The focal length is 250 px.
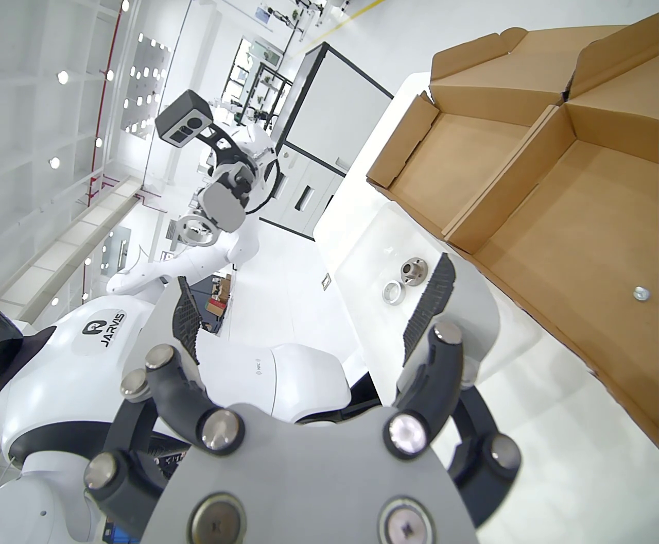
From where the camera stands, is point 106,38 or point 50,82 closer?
point 50,82

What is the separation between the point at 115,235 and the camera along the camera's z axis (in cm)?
551.9

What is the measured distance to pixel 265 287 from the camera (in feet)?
12.166

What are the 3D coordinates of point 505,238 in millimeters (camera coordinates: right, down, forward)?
(277, -38, 341)

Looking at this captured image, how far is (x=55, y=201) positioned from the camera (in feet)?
14.415

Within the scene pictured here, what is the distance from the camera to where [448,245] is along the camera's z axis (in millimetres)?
366

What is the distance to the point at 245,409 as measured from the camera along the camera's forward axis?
0.199 ft

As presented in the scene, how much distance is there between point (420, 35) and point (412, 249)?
2.538 meters

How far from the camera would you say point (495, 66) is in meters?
0.425

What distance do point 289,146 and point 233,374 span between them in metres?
0.850

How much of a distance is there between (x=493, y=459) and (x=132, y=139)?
24.228 ft

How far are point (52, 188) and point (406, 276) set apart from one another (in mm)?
6328

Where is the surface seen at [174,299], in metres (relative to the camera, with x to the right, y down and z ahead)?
(-0.058, 0.015, 0.103)

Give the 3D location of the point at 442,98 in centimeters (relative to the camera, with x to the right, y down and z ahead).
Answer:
(27.2, -35.0, 49.5)

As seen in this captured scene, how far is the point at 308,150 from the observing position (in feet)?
3.319

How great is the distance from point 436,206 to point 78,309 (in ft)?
2.301

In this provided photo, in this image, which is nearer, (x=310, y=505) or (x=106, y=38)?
(x=310, y=505)

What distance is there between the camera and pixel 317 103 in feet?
3.049

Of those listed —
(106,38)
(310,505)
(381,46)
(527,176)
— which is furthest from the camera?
(106,38)

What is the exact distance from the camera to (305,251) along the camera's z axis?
2843 mm

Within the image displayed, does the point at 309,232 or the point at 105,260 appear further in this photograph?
the point at 105,260

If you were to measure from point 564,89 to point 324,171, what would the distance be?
878mm

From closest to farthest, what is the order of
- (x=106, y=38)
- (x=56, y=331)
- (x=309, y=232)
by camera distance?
(x=56, y=331) → (x=309, y=232) → (x=106, y=38)
